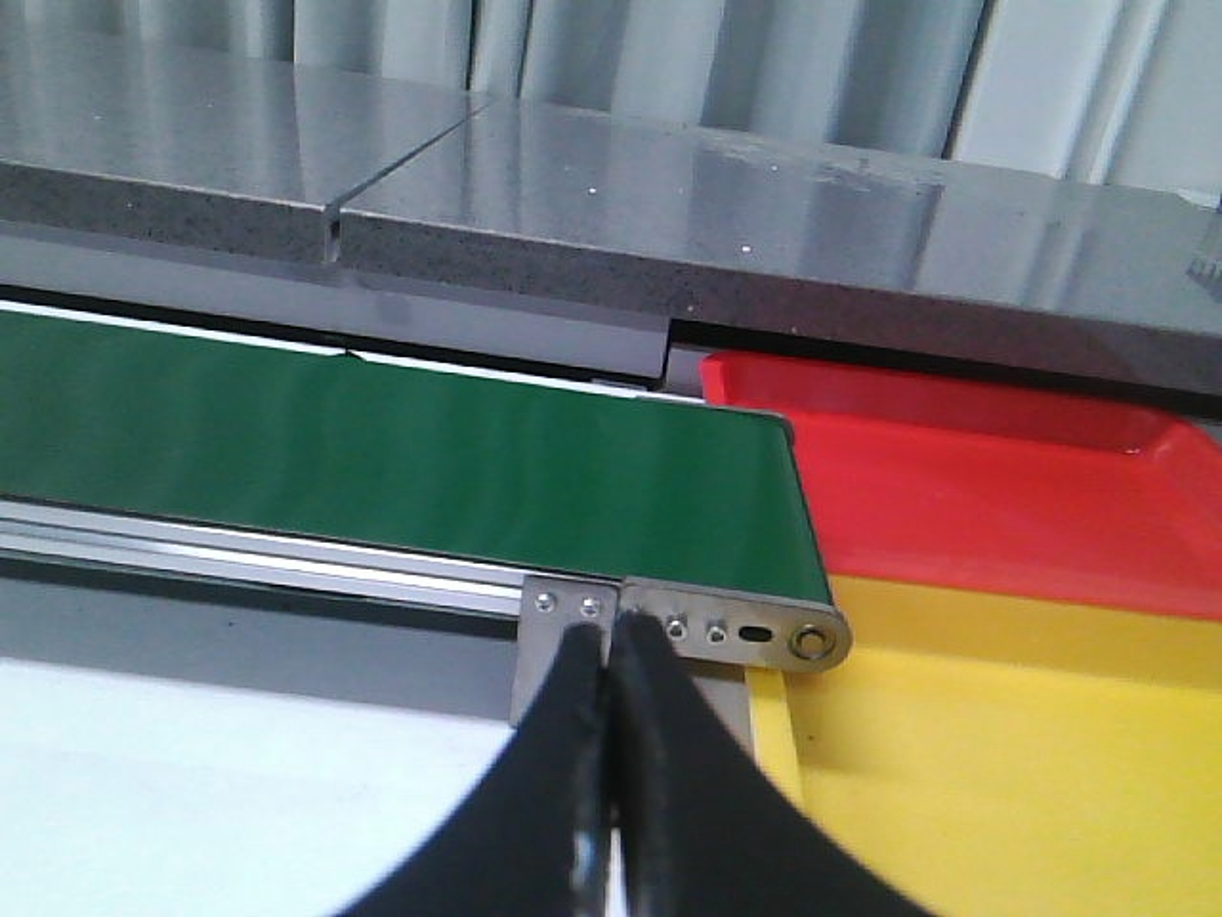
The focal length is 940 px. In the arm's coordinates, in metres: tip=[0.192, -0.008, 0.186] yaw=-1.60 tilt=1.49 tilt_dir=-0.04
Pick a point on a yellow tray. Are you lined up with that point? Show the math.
Yellow tray: at (993, 747)
Where the gripper would land if lowered vertically: below the picture
Offset right in the picture ≈ 0.164 m
Offset up in the picture ≈ 0.190 m
Picture right, in the arm's axes = (cos(yaw), sin(yaw)) = (cos(-1.60), sin(-1.60)) = (-0.029, -1.000)
Picture up, in the arm's axes = (-sin(yaw), cos(yaw)) = (1.000, -0.029)
Move = offset right × picture right + offset up × picture up = 0.164 × (-0.029, -1.000) + 0.190 × (1.000, -0.029) = (0.185, -0.170) m
Target = tip + move = (0.192, -0.008) + (0.185, -0.170) = (0.377, -0.178) m
Length of the move = √(0.185² + (-0.170)²) = 0.251 m
Lined up (within 0.02 m)? 0.251 ≥ 0.02, so no
